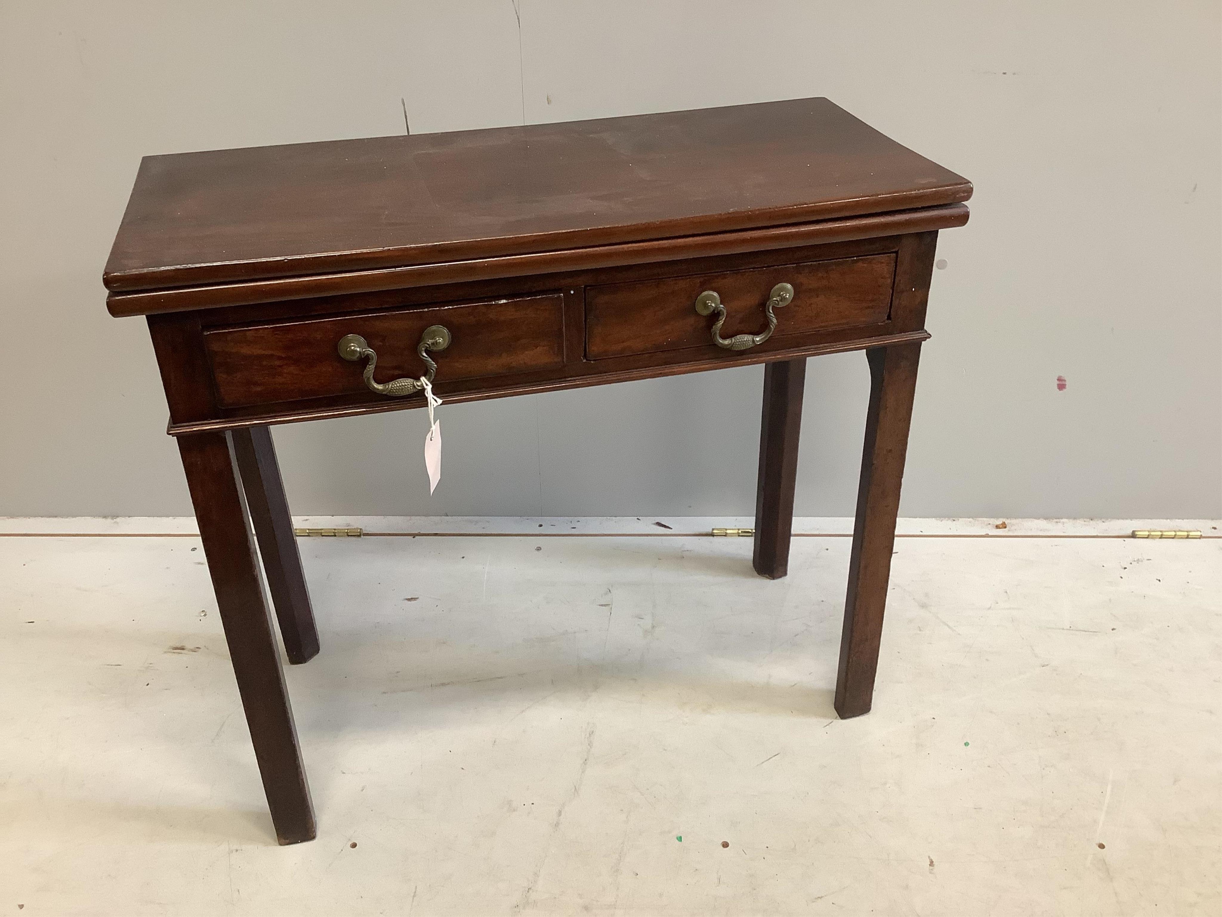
What's the z-distance of the point at (1102,713) from the camera?
(A) 188 cm
(B) 125 cm
(A) 188 cm
Estimate how far from the lens the folding table top seen at (507,191) is.
(A) 96 cm
(B) 254 cm
(C) 156 cm
(C) 156 cm
Calculate the distance from the folding table top seen at (507,191) to the drawer front seen at (392,342).
(A) 10 cm
(B) 87 cm
(C) 20 cm
(D) 42 cm
(C) 20 cm
Tell me the distance between the brass drawer pull seen at (396,385) and the mahogany tea table seen at (519,319).
(A) 13 cm
(B) 26 cm
(A) 13 cm
how far is it the paper auction tag seen at (431,439) to the wooden table leg seen at (248,627)
(A) 16 cm
(B) 28 cm
(B) 28 cm
Does the gap between the lens and the mahogany tea table seen at (519,319) exceed 71 cm?
(A) Yes
(B) No
(A) Yes
Estimate the distance between the camera and the wooden table leg seen at (248,627).
(A) 159 cm
(B) 73 cm
(A) 159 cm
Is the paper auction tag seen at (431,439) at less than 400 cm from the camera?
(A) Yes
(B) No
(A) Yes
